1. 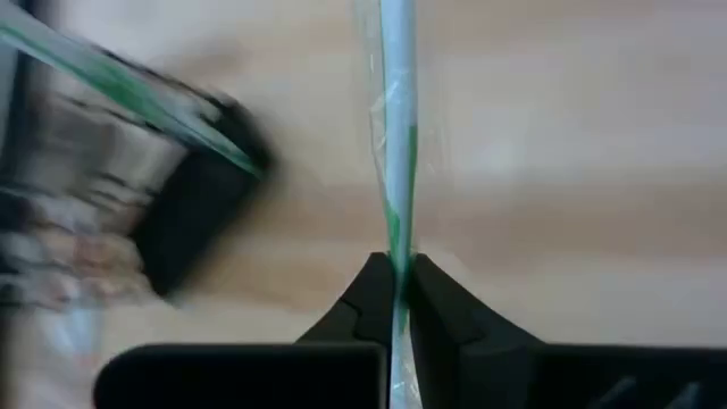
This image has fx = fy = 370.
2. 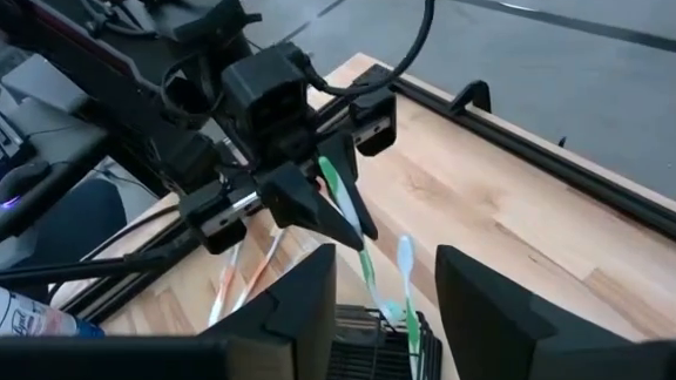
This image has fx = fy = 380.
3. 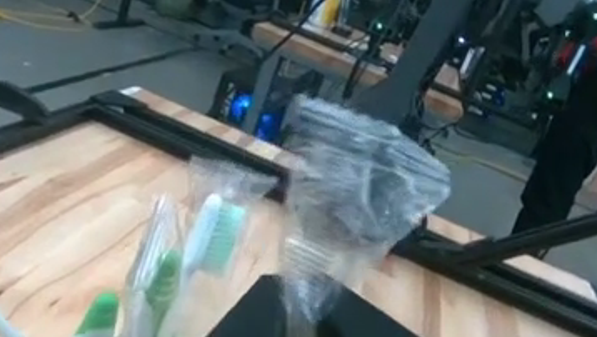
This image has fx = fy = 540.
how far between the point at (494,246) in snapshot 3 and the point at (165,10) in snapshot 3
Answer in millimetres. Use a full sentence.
The 3D distance between the point at (494,246) in snapshot 3 and the point at (165,10) in snapshot 3 comes to 4671 mm.
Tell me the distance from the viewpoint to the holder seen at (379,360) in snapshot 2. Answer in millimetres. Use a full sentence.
The depth of the holder seen at (379,360) in snapshot 2 is 417 mm.
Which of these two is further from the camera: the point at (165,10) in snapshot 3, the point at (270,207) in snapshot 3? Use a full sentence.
Of the point at (165,10) in snapshot 3 and the point at (270,207) in snapshot 3, the one with the larger depth is the point at (165,10) in snapshot 3.
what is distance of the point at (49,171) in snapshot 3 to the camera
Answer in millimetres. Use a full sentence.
Measured from the camera, the point at (49,171) in snapshot 3 is 556 mm away.
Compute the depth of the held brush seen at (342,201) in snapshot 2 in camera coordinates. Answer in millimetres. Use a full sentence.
The camera is separated from the held brush seen at (342,201) in snapshot 2 by 252 mm.
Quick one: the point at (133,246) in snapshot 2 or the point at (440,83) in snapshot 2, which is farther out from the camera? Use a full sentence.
Comparing the point at (440,83) in snapshot 2 with the point at (133,246) in snapshot 2, the object at greater depth is the point at (440,83) in snapshot 2.
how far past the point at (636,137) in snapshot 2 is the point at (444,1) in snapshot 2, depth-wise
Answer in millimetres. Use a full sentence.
Taking the point at (636,137) in snapshot 2 as the reference, the point at (444,1) in snapshot 2 is farther away by 1100 mm.
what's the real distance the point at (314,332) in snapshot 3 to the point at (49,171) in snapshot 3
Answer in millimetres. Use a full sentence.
The Euclidean distance from the point at (314,332) in snapshot 3 to the point at (49,171) in snapshot 3 measures 537 mm.
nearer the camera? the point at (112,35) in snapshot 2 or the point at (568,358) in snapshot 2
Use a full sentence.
Of the point at (112,35) in snapshot 2 and the point at (568,358) in snapshot 2, the lower depth value goes to the point at (568,358) in snapshot 2.
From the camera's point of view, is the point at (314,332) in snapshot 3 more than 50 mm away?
Yes
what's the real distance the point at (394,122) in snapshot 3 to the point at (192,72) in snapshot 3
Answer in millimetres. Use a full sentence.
A string stretched from the point at (394,122) in snapshot 3 to the point at (192,72) in snapshot 3 would measure 3670 mm.
